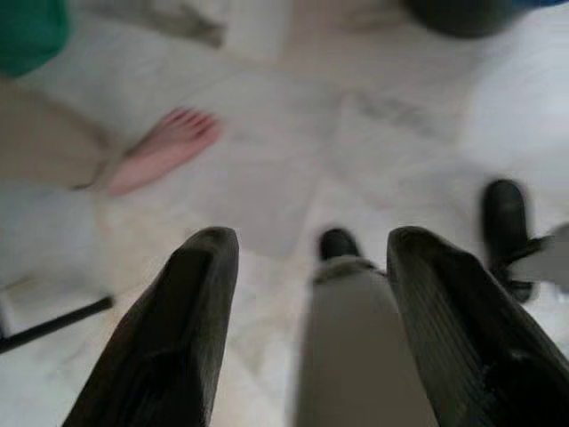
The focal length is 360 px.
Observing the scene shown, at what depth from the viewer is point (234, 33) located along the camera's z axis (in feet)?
2.122

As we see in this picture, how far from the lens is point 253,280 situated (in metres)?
0.639

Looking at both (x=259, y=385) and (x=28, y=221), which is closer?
(x=259, y=385)

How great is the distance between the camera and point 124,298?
721mm

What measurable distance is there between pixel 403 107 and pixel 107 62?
2.102 feet

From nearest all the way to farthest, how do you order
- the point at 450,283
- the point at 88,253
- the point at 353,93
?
the point at 450,283
the point at 353,93
the point at 88,253

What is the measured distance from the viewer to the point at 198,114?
0.657 meters

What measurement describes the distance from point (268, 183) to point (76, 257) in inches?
18.63

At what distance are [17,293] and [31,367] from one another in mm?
168

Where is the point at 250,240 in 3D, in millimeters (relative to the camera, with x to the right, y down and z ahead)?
(-60, 54, 637)

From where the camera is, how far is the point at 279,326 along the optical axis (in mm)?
634

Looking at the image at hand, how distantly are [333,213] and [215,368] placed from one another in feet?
1.790

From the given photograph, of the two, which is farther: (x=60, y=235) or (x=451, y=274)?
(x=60, y=235)

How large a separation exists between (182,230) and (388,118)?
413mm

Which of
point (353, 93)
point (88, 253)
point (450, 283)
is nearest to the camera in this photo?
point (450, 283)

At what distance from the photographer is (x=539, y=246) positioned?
19.11 inches

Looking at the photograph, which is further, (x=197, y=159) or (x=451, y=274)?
(x=197, y=159)

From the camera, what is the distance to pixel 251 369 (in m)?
0.642

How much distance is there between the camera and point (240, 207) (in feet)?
2.090

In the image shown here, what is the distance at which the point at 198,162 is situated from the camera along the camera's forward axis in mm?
649

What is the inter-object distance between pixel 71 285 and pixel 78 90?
1.430 feet

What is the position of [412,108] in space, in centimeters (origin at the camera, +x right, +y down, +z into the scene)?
(21.2, -16.7, 59.0)

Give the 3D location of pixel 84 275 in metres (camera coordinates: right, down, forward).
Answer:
(-0.430, 0.141, 0.768)
